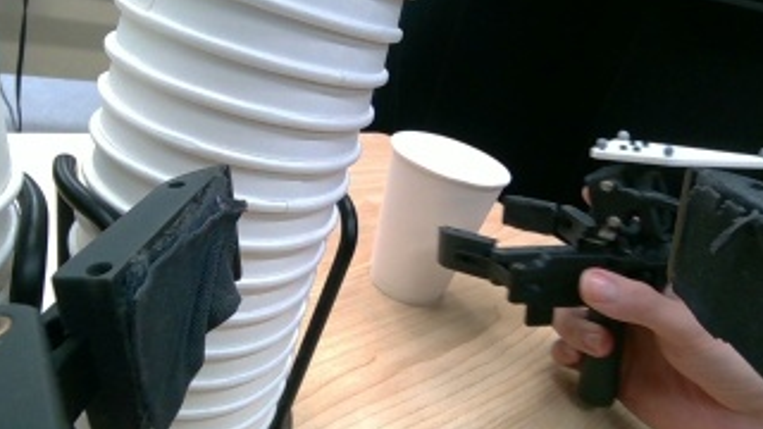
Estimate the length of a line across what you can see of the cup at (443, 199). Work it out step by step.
Actual size ≈ 12.6 cm
Edges: (426, 304), (453, 141)
Apparent size = √((453 - 426)² + (304 - 141)²) = 165 px
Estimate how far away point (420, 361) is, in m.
0.332
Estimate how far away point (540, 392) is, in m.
0.338
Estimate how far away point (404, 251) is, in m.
0.368
